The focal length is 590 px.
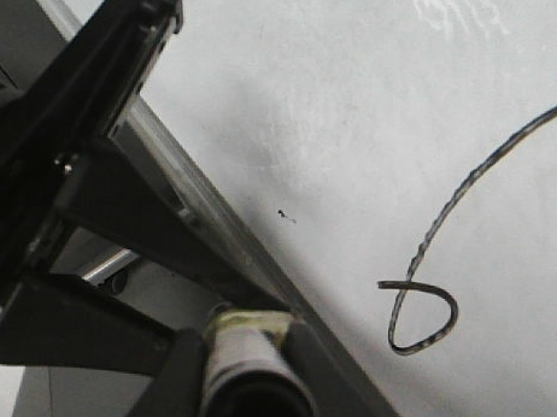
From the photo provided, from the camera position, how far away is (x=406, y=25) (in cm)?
23.2

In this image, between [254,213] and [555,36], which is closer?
[555,36]

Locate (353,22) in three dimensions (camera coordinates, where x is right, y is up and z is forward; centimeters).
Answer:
(3.1, 7.8, 25.1)

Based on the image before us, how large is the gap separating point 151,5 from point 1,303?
9.2cm

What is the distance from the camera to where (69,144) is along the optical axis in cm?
16.3

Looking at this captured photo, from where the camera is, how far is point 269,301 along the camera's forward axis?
0.16 m

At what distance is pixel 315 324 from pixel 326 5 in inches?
5.55

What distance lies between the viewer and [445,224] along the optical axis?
0.23 meters

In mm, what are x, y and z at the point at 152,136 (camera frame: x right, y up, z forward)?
(-75, 43, 346)

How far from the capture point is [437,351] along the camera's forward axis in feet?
0.76

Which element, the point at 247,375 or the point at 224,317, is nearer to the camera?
the point at 247,375

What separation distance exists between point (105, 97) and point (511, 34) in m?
0.13

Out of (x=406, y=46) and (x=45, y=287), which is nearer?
(x=45, y=287)

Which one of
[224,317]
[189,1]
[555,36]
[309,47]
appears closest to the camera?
[224,317]

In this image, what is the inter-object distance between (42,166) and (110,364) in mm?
57

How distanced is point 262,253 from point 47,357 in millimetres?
143

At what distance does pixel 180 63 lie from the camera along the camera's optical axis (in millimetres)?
346

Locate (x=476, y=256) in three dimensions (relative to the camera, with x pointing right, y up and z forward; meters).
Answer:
(0.070, -0.017, 0.216)

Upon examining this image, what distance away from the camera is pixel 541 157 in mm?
197

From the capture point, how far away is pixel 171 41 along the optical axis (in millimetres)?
354

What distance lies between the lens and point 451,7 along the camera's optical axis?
21.9 cm

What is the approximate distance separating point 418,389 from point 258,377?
0.17m

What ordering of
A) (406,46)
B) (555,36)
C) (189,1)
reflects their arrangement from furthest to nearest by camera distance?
(189,1) → (406,46) → (555,36)
